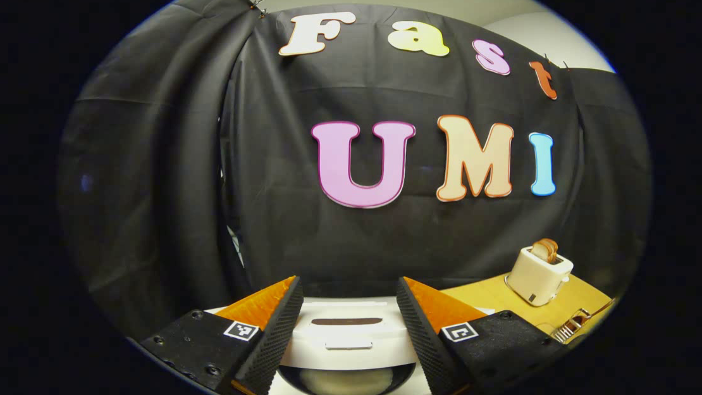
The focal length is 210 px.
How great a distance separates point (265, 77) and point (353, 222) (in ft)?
2.00

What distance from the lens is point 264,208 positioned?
0.54 metres

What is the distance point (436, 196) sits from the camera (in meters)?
0.57

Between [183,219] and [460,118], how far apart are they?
2.742 ft

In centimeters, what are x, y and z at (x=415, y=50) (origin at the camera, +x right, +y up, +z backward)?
(21.5, 55.3, -47.4)

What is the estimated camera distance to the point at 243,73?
43.9 centimetres

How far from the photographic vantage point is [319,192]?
23.34 inches

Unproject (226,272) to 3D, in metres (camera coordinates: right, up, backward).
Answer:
(-0.376, -0.261, -0.487)

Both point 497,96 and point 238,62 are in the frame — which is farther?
point 497,96

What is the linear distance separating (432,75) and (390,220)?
552 mm

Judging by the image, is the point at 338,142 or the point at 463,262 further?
the point at 463,262

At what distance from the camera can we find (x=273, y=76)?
51.9 centimetres

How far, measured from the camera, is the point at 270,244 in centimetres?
55.2

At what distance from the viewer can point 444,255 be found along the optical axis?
2.037 feet

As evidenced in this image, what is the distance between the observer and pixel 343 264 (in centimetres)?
62.1

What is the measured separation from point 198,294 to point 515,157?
1141 millimetres
